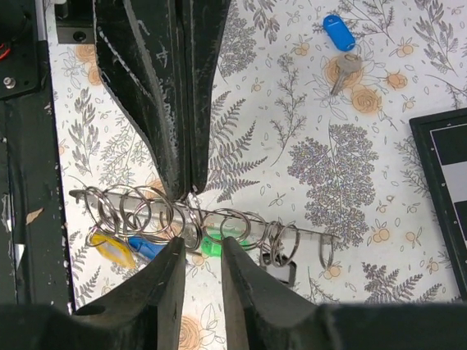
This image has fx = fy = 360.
claw tip to the blue key @ (337, 30) distance: 13.7 inches.
